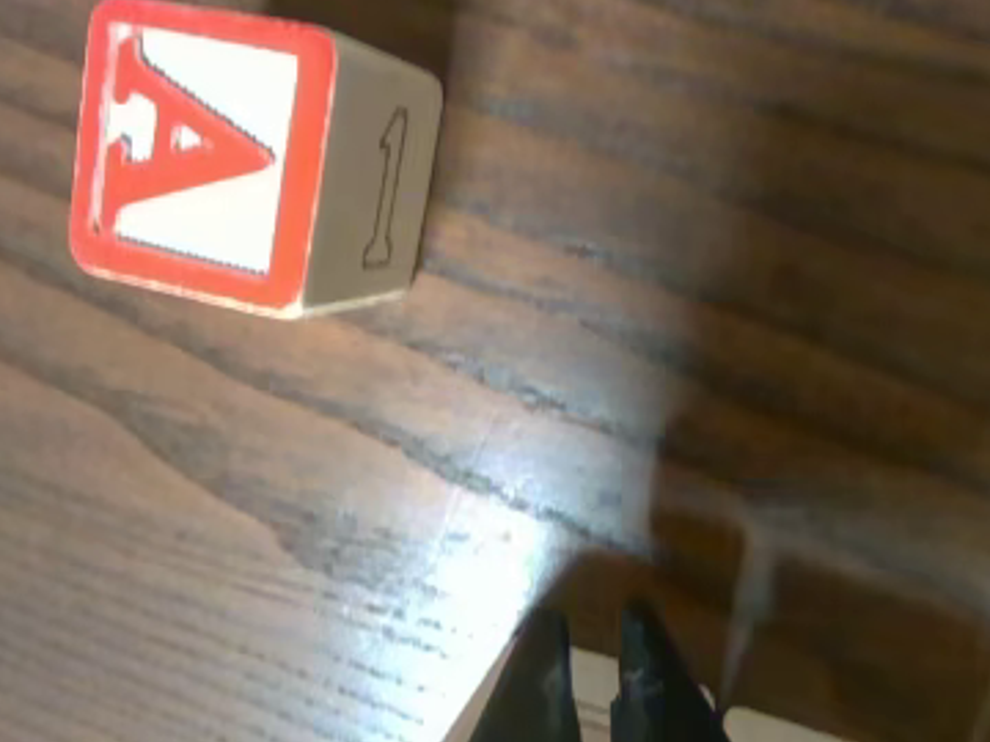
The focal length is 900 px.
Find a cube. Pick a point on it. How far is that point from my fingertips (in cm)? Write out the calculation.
Where the fingertips would meet: pixel (566, 680), depth ≈ 9.5 cm
Cube: pixel (257, 127), depth ≈ 9.1 cm
Forward = object depth − fingertip depth = 9.1 − 9.5 = -0.4 cm
Right of the fingertips ≈ -3.2 cm
Down from the fingertips ≈ -5.8 cm
Distance = √(forward² + right² + down²) = √((-0.4)² + (-3.2)² + (-5.8)²) = 6.6 cm
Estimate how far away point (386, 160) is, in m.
0.104
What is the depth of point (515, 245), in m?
0.117
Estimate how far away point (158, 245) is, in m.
0.095
